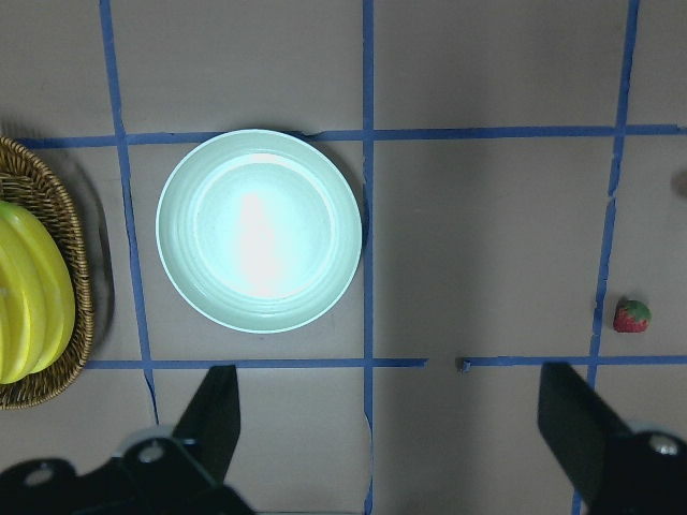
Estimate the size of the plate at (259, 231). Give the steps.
True size: about 19.5 cm
Edges: (156, 231), (361, 231)
Size in pixels = 361 - 156 = 205 px
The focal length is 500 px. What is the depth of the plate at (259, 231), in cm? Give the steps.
Depth = focal length * true size / size in pixels = 500 * 19.5 / 205 = 47.6 cm
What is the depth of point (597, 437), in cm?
11.0
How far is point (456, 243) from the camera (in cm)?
49.8
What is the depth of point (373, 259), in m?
0.503
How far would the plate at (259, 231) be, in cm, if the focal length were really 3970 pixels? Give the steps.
Depth = focal length * true size / size in pixels = 3970 * 19.5 / 205 = 377.6 cm
